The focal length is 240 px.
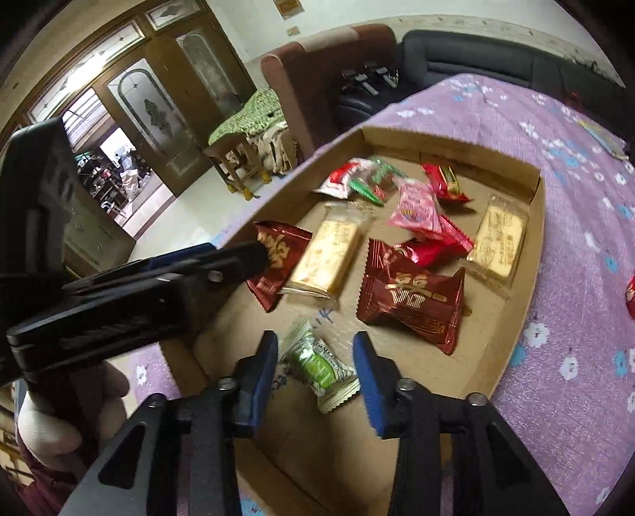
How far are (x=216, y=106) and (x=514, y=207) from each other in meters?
3.208

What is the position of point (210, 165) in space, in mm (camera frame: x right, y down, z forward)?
(-1287, -1344, 2615)

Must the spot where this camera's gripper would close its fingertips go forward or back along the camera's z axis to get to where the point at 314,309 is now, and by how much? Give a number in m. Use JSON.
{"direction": "forward", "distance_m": 0.046}

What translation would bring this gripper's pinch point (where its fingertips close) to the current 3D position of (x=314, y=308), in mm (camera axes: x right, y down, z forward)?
(-1, -12, 46)

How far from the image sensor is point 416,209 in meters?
0.153

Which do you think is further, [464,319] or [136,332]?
[464,319]

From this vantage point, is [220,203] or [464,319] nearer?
[464,319]

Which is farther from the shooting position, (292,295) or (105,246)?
(105,246)

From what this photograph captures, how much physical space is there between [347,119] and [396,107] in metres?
0.961

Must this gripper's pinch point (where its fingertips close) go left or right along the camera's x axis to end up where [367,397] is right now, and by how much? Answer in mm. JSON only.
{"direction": "right", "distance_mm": 19}

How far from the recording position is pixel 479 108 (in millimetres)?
258

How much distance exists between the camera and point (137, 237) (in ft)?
7.978

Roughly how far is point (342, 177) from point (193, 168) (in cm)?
300.2

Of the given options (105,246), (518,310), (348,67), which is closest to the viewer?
(518,310)

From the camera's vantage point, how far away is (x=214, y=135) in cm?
192.3

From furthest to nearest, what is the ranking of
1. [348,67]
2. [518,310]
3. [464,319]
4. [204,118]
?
1. [204,118]
2. [348,67]
3. [464,319]
4. [518,310]

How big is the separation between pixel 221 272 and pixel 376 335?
0.331 ft

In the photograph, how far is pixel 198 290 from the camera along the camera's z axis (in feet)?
0.310

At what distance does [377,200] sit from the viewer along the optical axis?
0.206m

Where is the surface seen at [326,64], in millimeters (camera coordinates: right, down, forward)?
(62, -1067, 904)

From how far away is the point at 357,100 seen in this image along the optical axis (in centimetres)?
97.4

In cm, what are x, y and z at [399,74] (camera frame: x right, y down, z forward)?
(51.2, -120.1, 103.0)

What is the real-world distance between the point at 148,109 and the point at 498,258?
3139 mm

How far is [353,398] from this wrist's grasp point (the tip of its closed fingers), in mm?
45

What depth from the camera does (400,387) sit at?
75mm

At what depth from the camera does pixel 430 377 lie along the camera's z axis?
12.3 centimetres

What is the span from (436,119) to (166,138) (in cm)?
294.6
